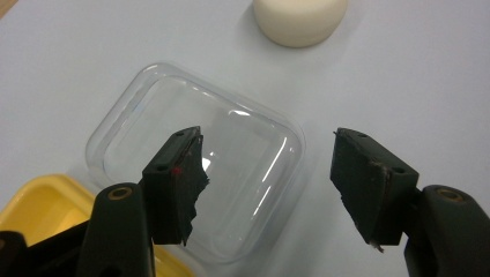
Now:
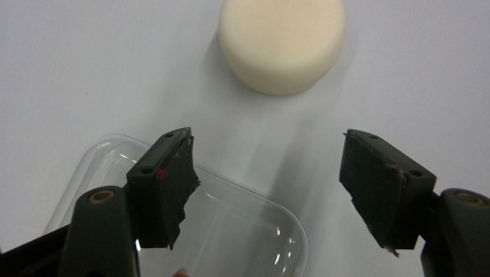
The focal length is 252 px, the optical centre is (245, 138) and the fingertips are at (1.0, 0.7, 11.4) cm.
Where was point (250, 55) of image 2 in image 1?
[274, 0]
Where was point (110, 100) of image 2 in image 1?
[161, 47]
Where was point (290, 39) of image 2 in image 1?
out of view
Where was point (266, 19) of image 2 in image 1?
out of view
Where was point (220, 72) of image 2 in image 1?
[251, 29]
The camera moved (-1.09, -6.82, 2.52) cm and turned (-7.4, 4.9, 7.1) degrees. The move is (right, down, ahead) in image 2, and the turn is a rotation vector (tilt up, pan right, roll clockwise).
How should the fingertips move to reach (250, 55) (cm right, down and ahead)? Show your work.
In image 1: (274, 0)
Lens distortion: small
Without the rotation = (274, 0) rotated by (7.4, -4.9, -7.1) degrees = (233, -47)
Disparity in y = -47 - 55 = -102 px
Pixels from centre = -47 - 138 = -185 px
Depth = (focal length · move down - pixels from centre · move ahead) / disparity = (252 · (-6.82) - (-185) · 2.52) / (-102) = (-1718.64 - (-466.2)) / (-102) = -1252.44 / (-102) = 12.3 cm
Right of the camera = (x - centre x) · depth / focal length = (250 - 245) · 12.3 / 252 = 0.2 cm
Down from the camera = (y - centre y) · depth / focal length = (55 - 138) · 12.3 / 252 = -4.1 cm
From the fingertips = (right, down, depth) - fingertips = (0.2, -4.1, 12.3) - (1.0, 0.7, 11.4) = (-0.8, -4.8, 0.9) cm
Would the fingertips close on that exact spot? no
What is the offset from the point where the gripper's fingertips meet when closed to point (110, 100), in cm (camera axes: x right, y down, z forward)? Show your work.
In image 1: (161, 47)
Lens distortion: small
Without the rotation = (161, 47) rotated by (7.4, -4.9, -7.1) degrees = (117, 18)
Disparity in y = 18 - 100 = -82 px
Pixels from centre = 18 - 138 = -120 px
Depth = (focal length · move down - pixels from centre · move ahead) / disparity = (252 · (-6.82) - (-120) · 2.52) / (-82) = (-1718.64 - (-302.4)) / (-82) = -1416.24 / (-82) = 17.3 cm
Right of the camera = (x - centre x) · depth / focal length = (110 - 245) · 17.3 / 252 = -9.3 cm
Down from the camera = (y - centre y) · depth / focal length = (100 - 138) · 17.3 / 252 = -2.6 cm
From the fingertips = (right, down, depth) - fingertips = (-9.3, -2.6, 17.3) - (1.0, 0.7, 11.4) = (-10.3, -3.3, 5.9) cm
Would the fingertips close on that exact spot? no
